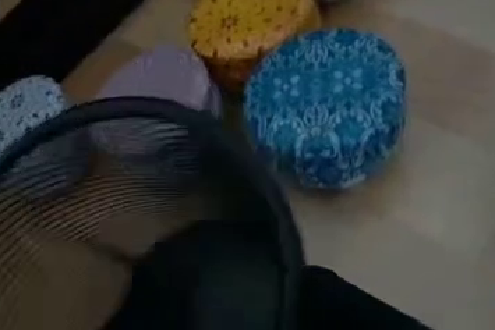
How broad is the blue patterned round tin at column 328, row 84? Roughly 60 millimetres.
